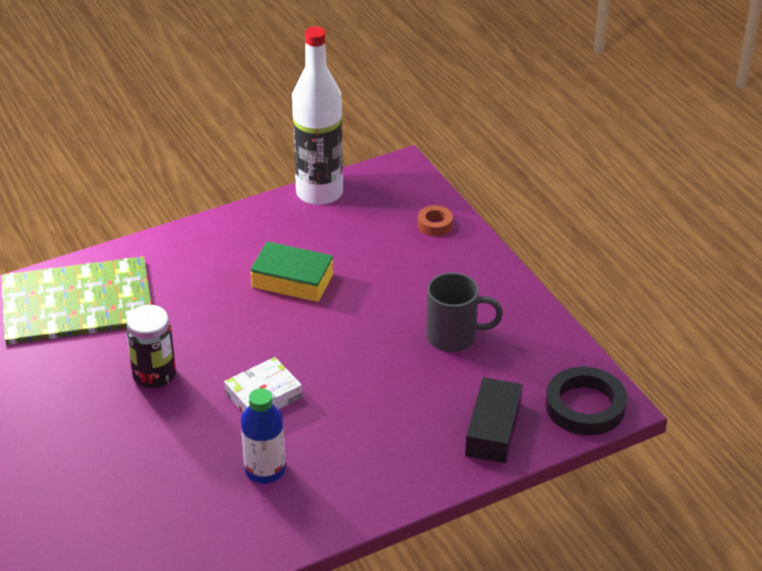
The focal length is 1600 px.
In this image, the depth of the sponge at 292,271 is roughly 2.4 meters.
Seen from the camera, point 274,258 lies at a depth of 2.4 meters.
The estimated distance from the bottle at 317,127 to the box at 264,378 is 0.4 meters.
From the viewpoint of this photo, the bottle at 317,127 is 2.5 meters away.
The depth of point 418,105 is 4.0 meters.
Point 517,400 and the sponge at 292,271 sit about 0.4 meters from each other.
